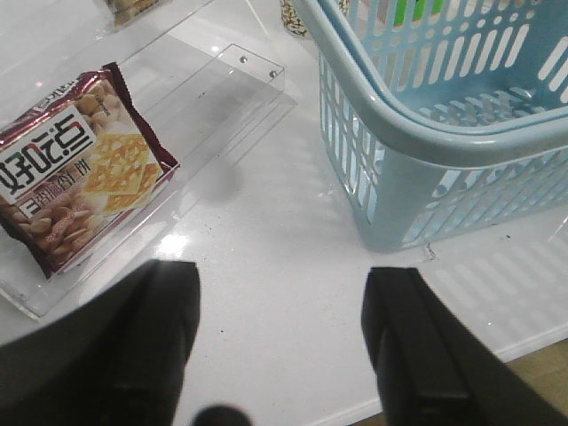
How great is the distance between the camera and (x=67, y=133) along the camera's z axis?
0.333m

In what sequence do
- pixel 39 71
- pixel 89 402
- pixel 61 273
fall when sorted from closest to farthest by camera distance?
pixel 89 402
pixel 61 273
pixel 39 71

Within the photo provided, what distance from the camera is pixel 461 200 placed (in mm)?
328

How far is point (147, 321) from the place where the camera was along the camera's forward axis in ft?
0.293

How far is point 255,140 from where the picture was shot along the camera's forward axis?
47.7cm

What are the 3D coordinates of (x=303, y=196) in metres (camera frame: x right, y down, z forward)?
(0.019, 0.003, 0.433)

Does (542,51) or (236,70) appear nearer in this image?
(542,51)

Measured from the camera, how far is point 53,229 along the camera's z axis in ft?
1.142

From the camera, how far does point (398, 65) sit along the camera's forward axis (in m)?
0.450

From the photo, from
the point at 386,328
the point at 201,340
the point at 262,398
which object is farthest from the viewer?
the point at 201,340

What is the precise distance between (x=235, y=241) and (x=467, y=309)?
0.682 feet

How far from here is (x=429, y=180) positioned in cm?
28.7

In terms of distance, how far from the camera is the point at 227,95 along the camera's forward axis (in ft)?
1.705

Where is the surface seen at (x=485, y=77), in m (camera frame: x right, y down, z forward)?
(0.230, -0.132, 0.501)

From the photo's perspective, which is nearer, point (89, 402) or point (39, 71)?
point (89, 402)

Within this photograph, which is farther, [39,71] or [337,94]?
[39,71]

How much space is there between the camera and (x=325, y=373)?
0.336 metres

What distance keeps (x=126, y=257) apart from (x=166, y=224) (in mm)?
47

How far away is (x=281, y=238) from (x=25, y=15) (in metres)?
0.507

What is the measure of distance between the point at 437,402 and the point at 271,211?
0.353 meters

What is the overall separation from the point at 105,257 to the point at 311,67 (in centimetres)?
32.9

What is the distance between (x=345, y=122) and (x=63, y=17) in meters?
0.477

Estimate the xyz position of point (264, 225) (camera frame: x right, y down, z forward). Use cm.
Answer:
(-2.0, 3.1, 41.3)
